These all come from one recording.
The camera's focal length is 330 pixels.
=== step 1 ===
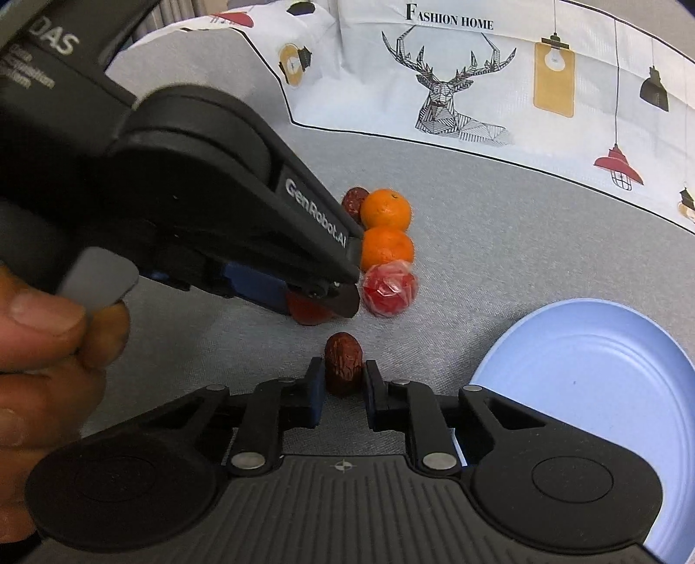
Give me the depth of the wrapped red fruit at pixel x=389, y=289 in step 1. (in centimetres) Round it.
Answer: Estimated at 18 cm.
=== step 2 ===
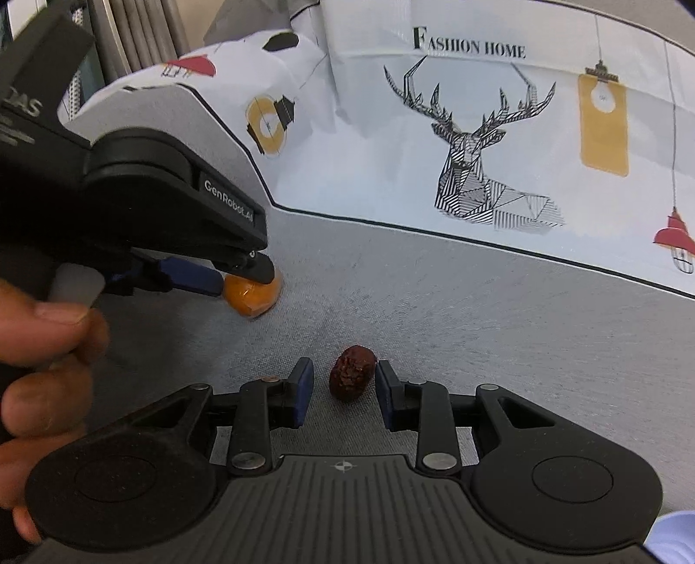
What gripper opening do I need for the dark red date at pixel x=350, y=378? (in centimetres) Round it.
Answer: About 2 cm across.
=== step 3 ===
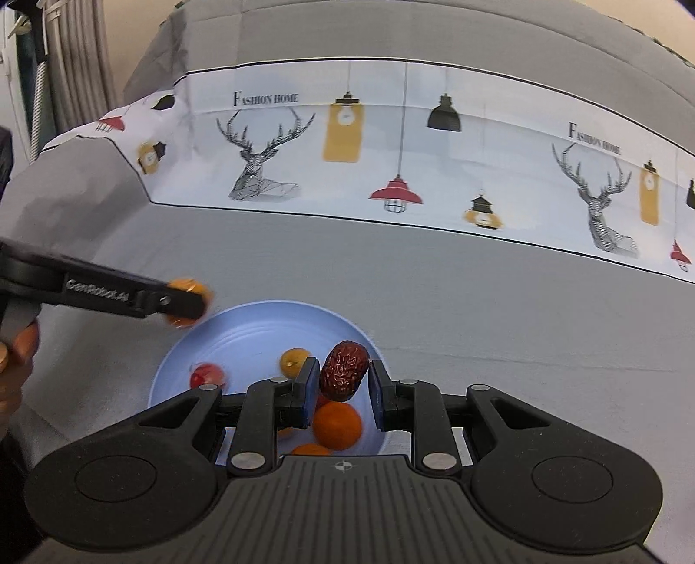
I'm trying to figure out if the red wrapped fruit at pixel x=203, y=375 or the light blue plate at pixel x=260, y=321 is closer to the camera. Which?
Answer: The closer one is the red wrapped fruit.
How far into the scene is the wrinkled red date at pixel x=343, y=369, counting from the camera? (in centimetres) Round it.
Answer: The camera is 14 cm from the wrinkled red date at pixel x=343, y=369.
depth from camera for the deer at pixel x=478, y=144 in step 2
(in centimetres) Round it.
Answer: The camera is 29 cm from the deer at pixel x=478, y=144 in step 2.
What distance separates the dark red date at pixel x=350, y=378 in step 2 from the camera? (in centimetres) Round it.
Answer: About 17 cm.
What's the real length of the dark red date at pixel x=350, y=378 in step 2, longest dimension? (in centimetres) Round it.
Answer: It measures roughly 3 cm.
